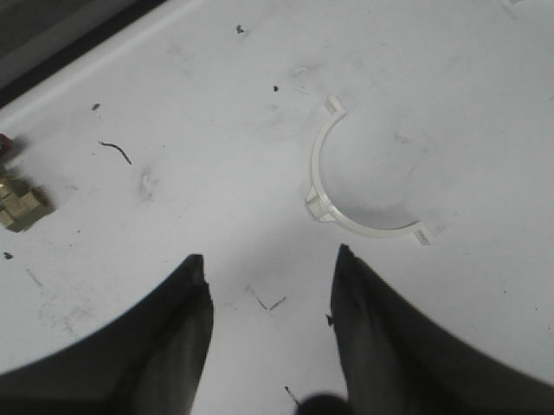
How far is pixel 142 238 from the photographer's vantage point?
36.4 centimetres

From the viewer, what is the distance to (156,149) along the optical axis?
375mm

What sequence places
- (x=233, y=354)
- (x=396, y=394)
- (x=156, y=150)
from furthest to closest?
1. (x=156, y=150)
2. (x=233, y=354)
3. (x=396, y=394)

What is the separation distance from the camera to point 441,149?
0.375 m

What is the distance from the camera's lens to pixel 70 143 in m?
0.375

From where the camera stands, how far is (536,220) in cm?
36.6

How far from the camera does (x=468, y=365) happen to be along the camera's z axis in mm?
70

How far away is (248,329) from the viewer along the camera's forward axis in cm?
35.3

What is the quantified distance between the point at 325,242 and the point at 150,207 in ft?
0.504

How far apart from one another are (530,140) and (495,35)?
10.1 cm

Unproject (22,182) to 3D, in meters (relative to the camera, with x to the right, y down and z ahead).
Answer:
(-0.211, -0.005, 0.353)

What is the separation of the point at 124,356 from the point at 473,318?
349 millimetres

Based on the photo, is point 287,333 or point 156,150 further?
point 156,150

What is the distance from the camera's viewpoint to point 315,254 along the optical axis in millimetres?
361

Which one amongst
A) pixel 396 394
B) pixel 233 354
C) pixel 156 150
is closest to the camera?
pixel 396 394

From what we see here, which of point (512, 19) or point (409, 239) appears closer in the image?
point (409, 239)

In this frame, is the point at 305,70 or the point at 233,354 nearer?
the point at 233,354

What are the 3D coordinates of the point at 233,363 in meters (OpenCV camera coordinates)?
(-0.036, 0.143, 0.349)

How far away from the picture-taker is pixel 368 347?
0.093m

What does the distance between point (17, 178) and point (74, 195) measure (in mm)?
51

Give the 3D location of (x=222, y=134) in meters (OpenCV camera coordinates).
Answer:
(-0.049, -0.048, 0.377)

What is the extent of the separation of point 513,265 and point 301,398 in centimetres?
20.8

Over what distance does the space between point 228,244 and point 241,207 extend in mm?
34
